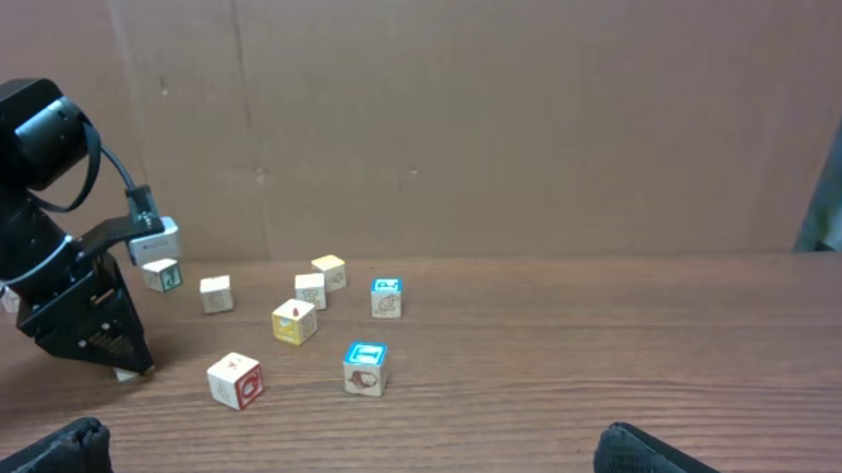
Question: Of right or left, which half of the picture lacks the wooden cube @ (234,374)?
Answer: right

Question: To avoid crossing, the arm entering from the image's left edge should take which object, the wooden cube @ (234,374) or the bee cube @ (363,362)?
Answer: the wooden cube

